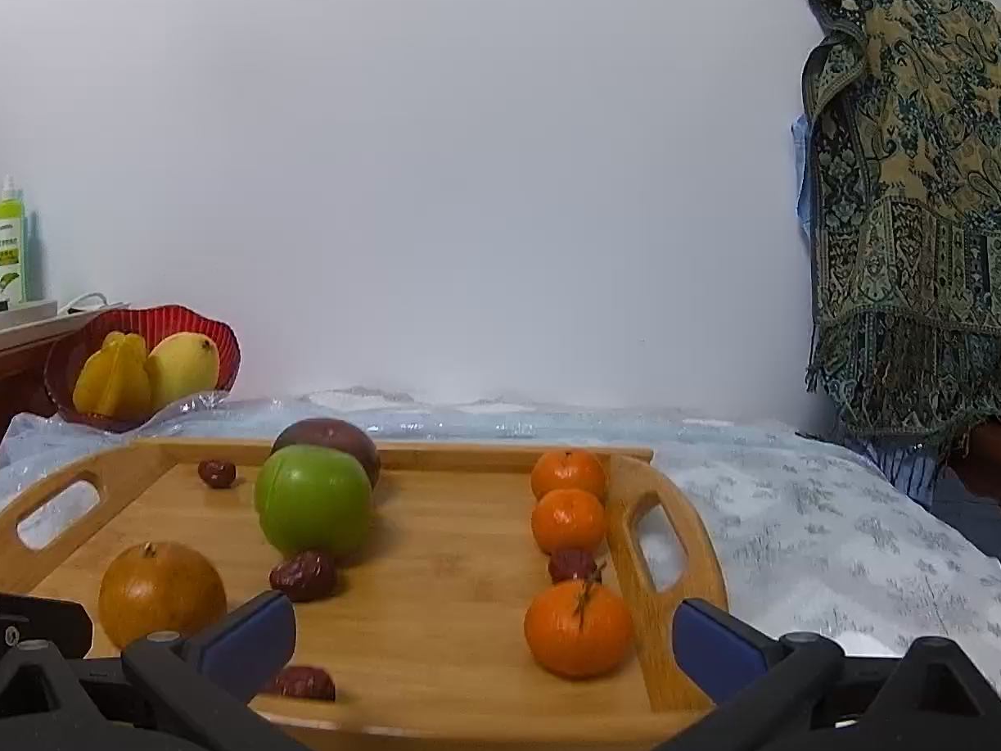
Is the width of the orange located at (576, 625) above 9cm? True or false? false
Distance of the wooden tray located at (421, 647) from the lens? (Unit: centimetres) 23.5
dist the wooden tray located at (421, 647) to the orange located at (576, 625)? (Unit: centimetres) 6.6
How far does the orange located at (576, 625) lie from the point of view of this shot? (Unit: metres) 0.208
